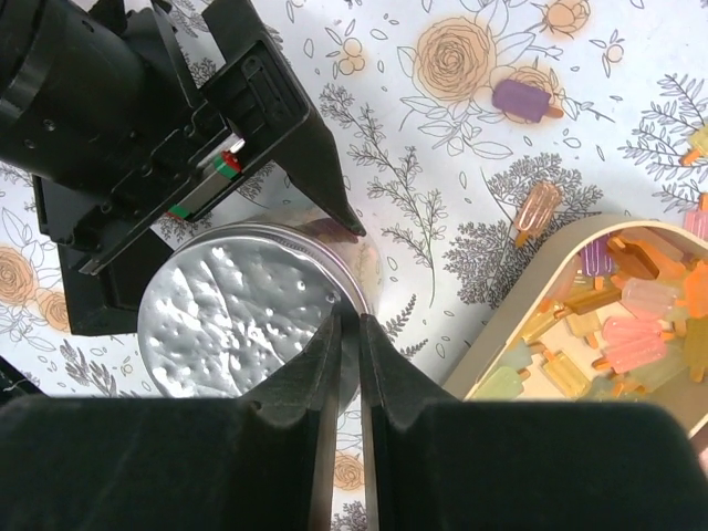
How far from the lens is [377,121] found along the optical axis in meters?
0.229

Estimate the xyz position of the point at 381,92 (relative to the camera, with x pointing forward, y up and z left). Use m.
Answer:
(0.225, 0.093, -0.014)

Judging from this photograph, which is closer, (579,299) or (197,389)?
(197,389)

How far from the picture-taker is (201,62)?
0.232 meters

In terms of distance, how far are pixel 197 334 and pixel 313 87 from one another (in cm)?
14.4

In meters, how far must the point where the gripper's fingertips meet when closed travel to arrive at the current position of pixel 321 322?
0.010

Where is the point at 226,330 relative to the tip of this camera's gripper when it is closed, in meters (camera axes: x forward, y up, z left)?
(0.006, -0.002, 0.045)

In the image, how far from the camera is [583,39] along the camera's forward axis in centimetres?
20.8

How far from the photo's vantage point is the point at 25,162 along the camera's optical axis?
0.137 meters

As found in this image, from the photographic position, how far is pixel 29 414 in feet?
0.113

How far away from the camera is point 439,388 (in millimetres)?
88

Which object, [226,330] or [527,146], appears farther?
[527,146]

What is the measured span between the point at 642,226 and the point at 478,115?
0.307ft

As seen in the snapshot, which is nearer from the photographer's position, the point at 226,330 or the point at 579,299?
the point at 226,330

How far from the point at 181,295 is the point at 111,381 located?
184 millimetres

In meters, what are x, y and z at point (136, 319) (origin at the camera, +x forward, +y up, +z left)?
(0.187, -0.021, 0.094)

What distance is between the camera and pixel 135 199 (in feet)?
0.492

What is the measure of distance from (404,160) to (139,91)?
132mm

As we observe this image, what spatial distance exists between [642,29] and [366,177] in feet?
0.486

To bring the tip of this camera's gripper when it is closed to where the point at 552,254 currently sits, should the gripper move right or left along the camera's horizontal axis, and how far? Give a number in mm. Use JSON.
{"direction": "right", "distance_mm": 96}

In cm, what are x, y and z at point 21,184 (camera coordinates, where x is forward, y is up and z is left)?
(26.3, 5.3, 20.4)

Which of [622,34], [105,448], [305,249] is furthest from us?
[622,34]

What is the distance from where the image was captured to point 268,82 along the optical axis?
0.152m

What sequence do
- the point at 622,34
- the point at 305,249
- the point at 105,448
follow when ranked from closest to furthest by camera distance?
the point at 105,448, the point at 305,249, the point at 622,34

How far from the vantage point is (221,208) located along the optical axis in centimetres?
25.1

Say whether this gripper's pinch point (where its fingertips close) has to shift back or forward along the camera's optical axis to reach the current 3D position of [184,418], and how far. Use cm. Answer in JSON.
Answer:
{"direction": "back", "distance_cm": 11.2}

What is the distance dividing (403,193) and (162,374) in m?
0.148
